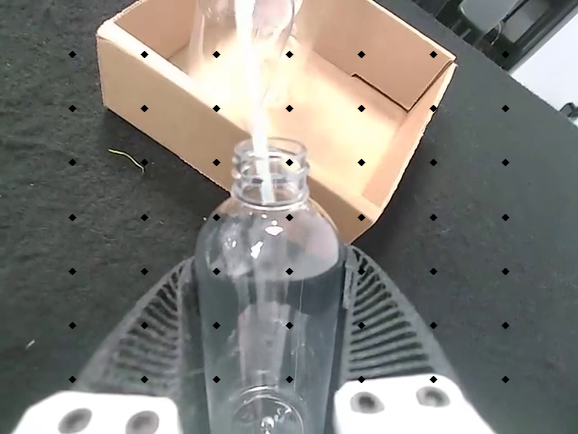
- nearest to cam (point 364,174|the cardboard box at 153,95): the cardboard box at 153,95
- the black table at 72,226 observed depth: 18.9 cm
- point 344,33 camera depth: 28.7 cm
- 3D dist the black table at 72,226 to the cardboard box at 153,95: 7.2 cm
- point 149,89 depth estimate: 19.6 cm
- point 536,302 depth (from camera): 25.7 cm
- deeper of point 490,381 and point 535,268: point 535,268
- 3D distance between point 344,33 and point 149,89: 15.4 cm
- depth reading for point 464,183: 29.0 cm
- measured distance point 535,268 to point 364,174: 13.0 cm
